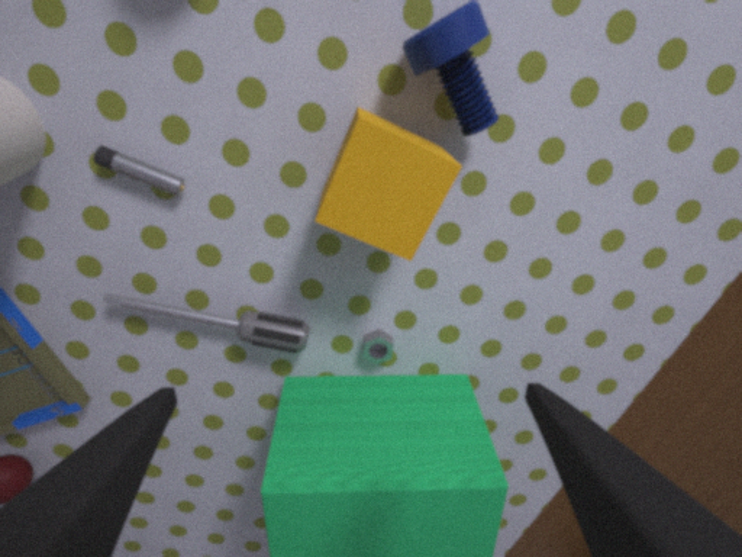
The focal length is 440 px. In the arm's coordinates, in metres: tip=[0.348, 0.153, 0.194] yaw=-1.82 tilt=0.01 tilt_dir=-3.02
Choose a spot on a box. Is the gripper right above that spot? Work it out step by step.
Box: pixel (381, 469)
Going straight down, the gripper lands at: (352, 222)
Gap right in the image ≈ 0.015 m
Gap up in the image ≈ -0.113 m
Image right, in the arm's axes = (cos(yaw), sin(yaw)) = (cos(-1.82), sin(-1.82)) = (-0.247, -0.969)
Image up, in the arm's axes = (-sin(yaw), cos(yaw)) = (0.969, -0.247)
Move = gap right × image right + gap up × image up = 0.015 × (-0.247, -0.969) + (-0.113) × (0.969, -0.247) = (-0.113, 0.013) m
Goal = tip + move = (0.348, 0.153) + (-0.113, 0.013) = (0.235, 0.166) m
Distance to move = √((-0.113)² + 0.013²) = 0.114 m
Lined up (within 0.02 m)? 0.114 ≥ 0.02, so no
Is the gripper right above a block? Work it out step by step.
Block: pixel (386, 186)
Going straight down, the gripper lands at: (352, 222)
Gap right in the image ≈ 0.015 m
Gap up in the image ≈ 0.036 m
Image right, in the arm's axes = (cos(yaw), sin(yaw)) = (cos(-1.82), sin(-1.82)) = (-0.247, -0.969)
Image up, in the arm's axes = (-sin(yaw), cos(yaw)) = (0.969, -0.247)
Move = gap right × image right + gap up × image up = 0.015 × (-0.247, -0.969) + 0.036 × (0.969, -0.247) = (0.031, -0.023) m
Goal = tip + move = (0.348, 0.153) + (0.031, -0.023) = (0.379, 0.130) m
Distance to move = √(0.031² + (-0.023)²) = 0.039 m
Lined up (within 0.02 m)? 0.039 ≥ 0.02, so no
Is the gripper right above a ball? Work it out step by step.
Ball: pixel (13, 476)
Going straight down, the gripper lands at: (352, 222)
Gap right in the image ≈ -0.240 m
Gap up in the image ≈ -0.181 m
Image right, in the arm's axes = (cos(yaw), sin(yaw)) = (cos(-1.82), sin(-1.82)) = (-0.247, -0.969)
Image up, in the arm's axes = (-sin(yaw), cos(yaw)) = (0.969, -0.247)
Move = gap right × image right + gap up × image up = -0.240 × (-0.247, -0.969) + (-0.181) × (0.969, -0.247) = (-0.116, 0.277) m
Goal = tip + move = (0.348, 0.153) + (-0.116, 0.277) = (0.232, 0.430) m
Distance to move = √((-0.116)² + 0.277²) = 0.300 m
Lined up (within 0.02 m)? 0.300 ≥ 0.02, so no
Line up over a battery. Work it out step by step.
Battery: pixel (138, 170)
Going straight down, the gripper lands at: (352, 222)
Gap right in the image ≈ -0.114 m
Gap up in the image ≈ 0.033 m
Image right, in the arm's axes = (cos(yaw), sin(yaw)) = (cos(-1.82), sin(-1.82)) = (-0.247, -0.969)
Image up, in the arm's axes = (-sin(yaw), cos(yaw)) = (0.969, -0.247)
Move = gap right × image right + gap up × image up = -0.114 × (-0.247, -0.969) + 0.033 × (0.969, -0.247) = (0.060, 0.102) m
Goal = tip + move = (0.348, 0.153) + (0.060, 0.102) = (0.408, 0.255) m
Distance to move = √(0.060² + 0.102²) = 0.118 m
Lined up to begin with (within 0.02 m)? 0.118 ≥ 0.02, so no
